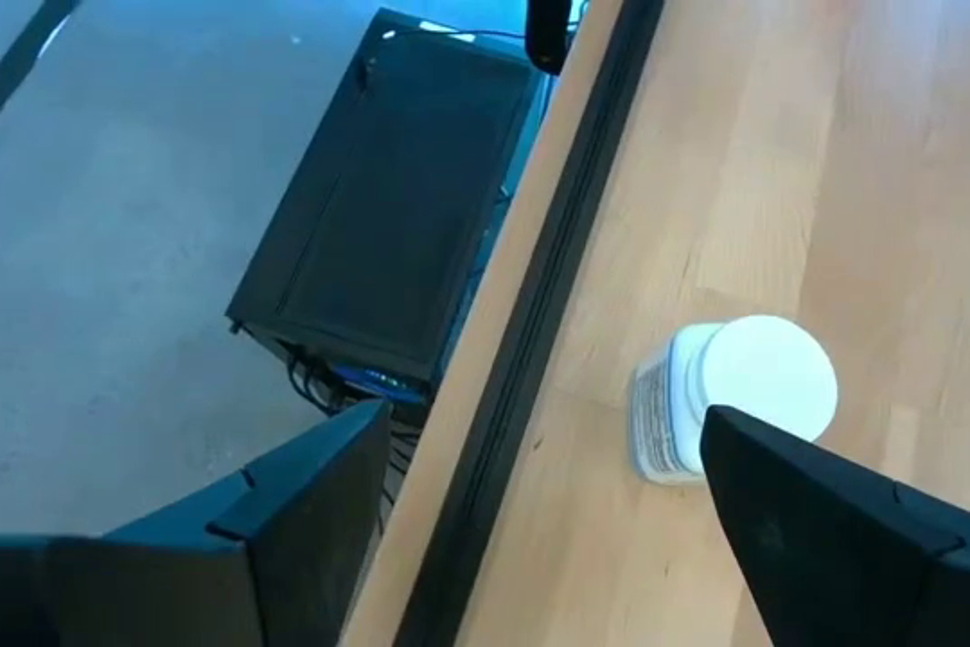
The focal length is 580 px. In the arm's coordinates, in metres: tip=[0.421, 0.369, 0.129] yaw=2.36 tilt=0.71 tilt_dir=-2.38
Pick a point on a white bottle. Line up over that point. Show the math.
White bottle: pixel (748, 362)
Spot straight below the gripper: (516, 493)
Error right in the picture ≈ 0.061 m
Error up in the picture ≈ 0.028 m
Picture right, in the arm's axes = (cos(yaw), sin(yaw)) = (cos(2.36), sin(2.36)) = (-0.710, 0.704)
Picture up, in the arm's axes = (-sin(yaw), cos(yaw)) = (-0.704, -0.710)
Move = error right × picture right + error up × picture up = 0.061 × (-0.710, 0.704) + 0.028 × (-0.704, -0.710) = (-0.063, 0.023) m
Goal = tip + move = (0.421, 0.369) + (-0.063, 0.023) = (0.358, 0.392) m
Distance to move = √((-0.063)² + 0.023²) = 0.067 m
Lined up already (within 0.02 m)? 0.067 ≥ 0.02, so no
